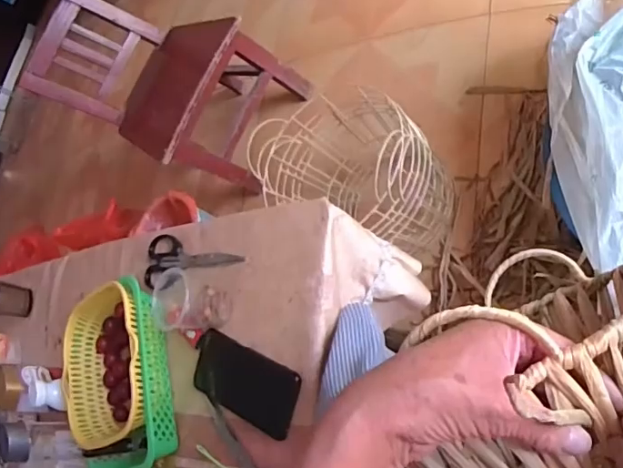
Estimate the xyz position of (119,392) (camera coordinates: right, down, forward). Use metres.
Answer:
(-0.290, 0.203, 0.753)

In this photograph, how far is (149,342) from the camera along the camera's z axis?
0.682 metres

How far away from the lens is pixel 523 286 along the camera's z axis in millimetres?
842

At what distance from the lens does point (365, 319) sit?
57.7 cm

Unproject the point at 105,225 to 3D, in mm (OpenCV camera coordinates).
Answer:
(-499, -42, 1274)

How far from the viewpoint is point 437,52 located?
3.647ft

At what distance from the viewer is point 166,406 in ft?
2.212

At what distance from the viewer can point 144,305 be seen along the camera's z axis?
69.0 centimetres

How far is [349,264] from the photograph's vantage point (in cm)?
62.7

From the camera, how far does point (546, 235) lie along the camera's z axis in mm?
840

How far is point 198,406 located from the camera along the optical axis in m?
0.653

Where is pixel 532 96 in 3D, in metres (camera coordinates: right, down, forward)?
(0.386, -0.266, 0.960)
